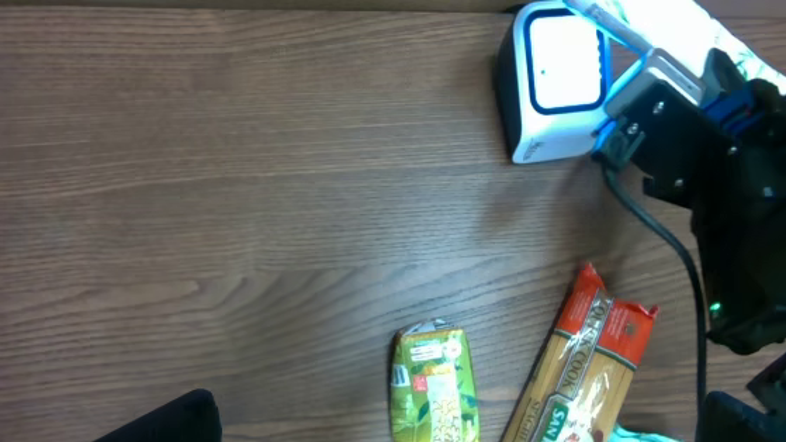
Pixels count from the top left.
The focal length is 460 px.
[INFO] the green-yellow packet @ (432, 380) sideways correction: left 1.7 cm
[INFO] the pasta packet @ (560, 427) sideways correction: right 9.0 cm
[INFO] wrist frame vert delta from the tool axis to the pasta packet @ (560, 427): down 22.6 cm
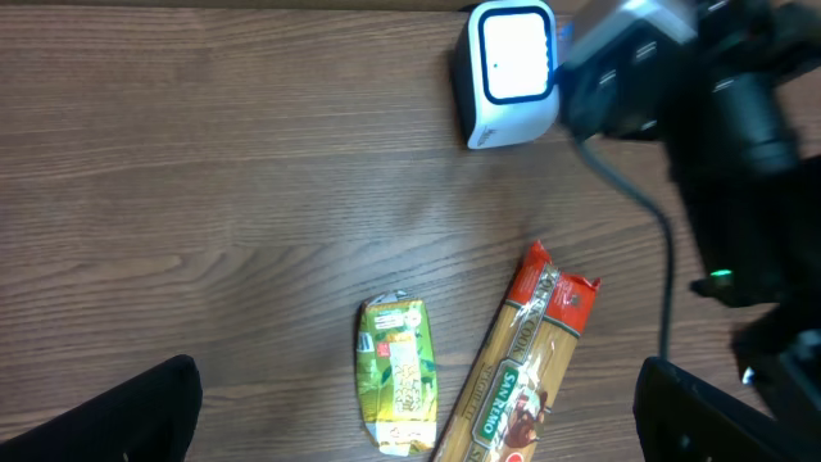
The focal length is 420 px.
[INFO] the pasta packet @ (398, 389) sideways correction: left 1.3 cm
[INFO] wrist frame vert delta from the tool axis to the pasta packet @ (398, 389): down 21.5 cm
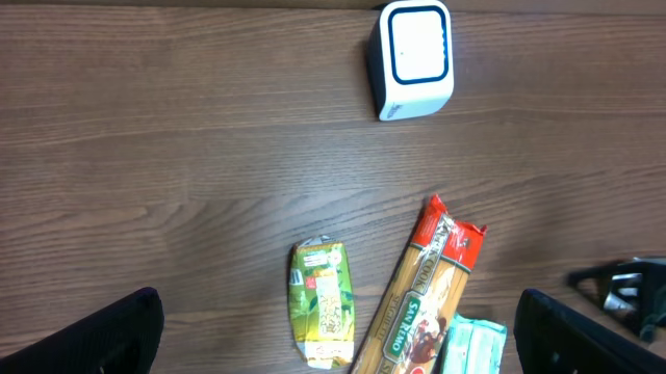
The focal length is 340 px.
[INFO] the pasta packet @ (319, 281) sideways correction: left 1.7 cm
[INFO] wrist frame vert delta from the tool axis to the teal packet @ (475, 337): down 26.5 cm
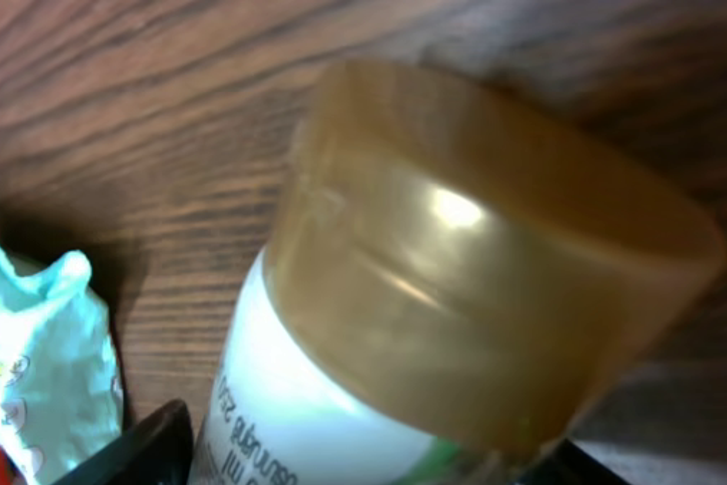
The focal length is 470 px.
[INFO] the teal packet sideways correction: left 8.4 cm
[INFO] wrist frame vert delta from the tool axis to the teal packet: up 0.7 cm
